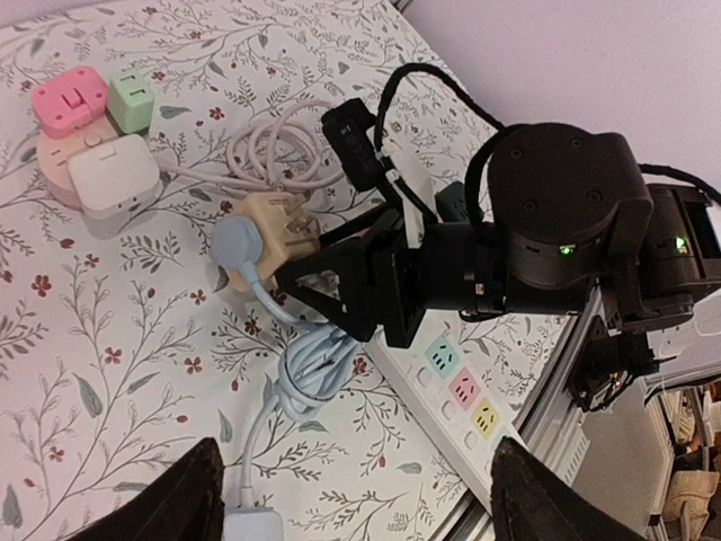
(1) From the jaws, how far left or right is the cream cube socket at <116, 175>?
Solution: 17.7 centimeters left
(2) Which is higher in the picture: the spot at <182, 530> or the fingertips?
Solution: The fingertips
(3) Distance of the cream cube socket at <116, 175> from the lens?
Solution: About 23.9 centimeters
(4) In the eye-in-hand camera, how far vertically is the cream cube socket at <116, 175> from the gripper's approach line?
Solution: 4.6 centimeters up
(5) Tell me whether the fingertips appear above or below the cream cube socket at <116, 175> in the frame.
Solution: Below
